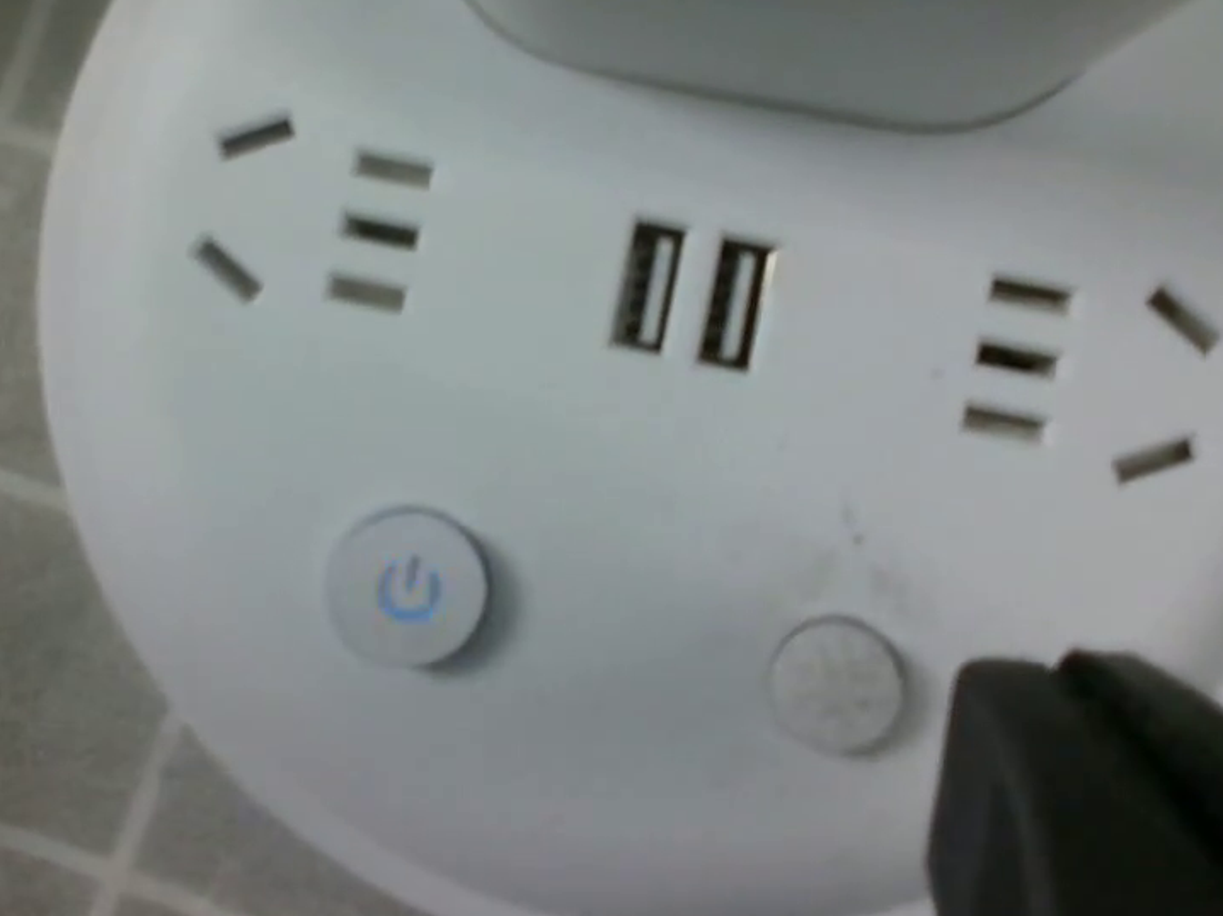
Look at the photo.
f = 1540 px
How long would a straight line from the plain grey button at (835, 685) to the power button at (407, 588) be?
about 1.6 inches
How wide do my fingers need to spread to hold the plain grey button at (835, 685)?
about 0.5 inches
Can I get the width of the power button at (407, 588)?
about 0.6 inches
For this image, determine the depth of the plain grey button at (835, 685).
about 5.8 inches
